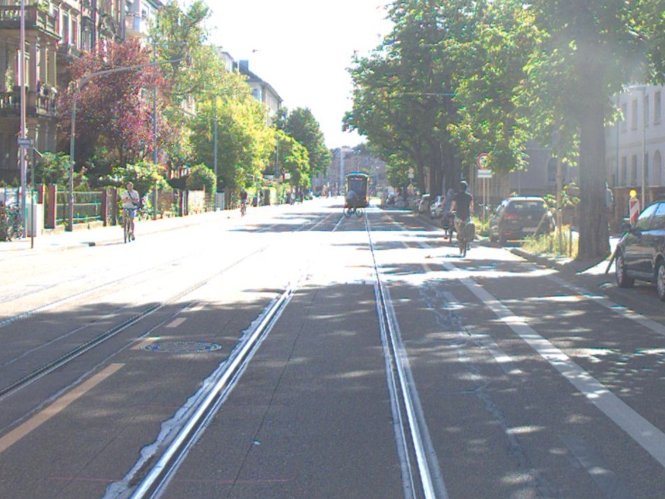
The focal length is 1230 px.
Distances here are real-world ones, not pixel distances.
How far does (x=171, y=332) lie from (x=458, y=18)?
54.0 meters

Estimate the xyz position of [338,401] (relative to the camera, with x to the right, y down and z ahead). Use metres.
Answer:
(0.05, 1.04, 8.91)

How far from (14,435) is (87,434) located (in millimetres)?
452

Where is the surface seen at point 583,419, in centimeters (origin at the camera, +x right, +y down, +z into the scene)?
(171, 110, 834)

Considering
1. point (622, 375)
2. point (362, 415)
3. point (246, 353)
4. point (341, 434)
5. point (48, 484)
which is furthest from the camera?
point (246, 353)

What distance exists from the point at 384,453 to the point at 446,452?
0.38 meters

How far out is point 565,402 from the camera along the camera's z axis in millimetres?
9103

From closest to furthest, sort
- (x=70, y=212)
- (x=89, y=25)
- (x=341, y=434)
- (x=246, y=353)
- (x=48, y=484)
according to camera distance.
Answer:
(x=48, y=484) < (x=341, y=434) < (x=246, y=353) < (x=70, y=212) < (x=89, y=25)

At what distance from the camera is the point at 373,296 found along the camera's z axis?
17756 millimetres

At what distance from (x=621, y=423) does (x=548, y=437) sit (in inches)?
30.2

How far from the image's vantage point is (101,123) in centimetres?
6058

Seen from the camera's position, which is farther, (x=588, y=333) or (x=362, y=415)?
(x=588, y=333)

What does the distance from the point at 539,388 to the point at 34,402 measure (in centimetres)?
380

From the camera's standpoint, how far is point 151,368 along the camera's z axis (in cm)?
1055

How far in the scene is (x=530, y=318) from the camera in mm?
15078

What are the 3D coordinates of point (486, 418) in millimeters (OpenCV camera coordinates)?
(1044, 1093, 8320)

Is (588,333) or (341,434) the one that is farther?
(588,333)

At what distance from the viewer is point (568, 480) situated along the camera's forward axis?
6.53 metres

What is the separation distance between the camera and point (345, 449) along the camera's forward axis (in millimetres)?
7274

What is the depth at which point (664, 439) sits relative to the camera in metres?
7.69

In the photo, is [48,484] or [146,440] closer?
[48,484]

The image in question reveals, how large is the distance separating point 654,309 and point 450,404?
855 cm

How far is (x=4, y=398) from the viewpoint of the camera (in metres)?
9.12
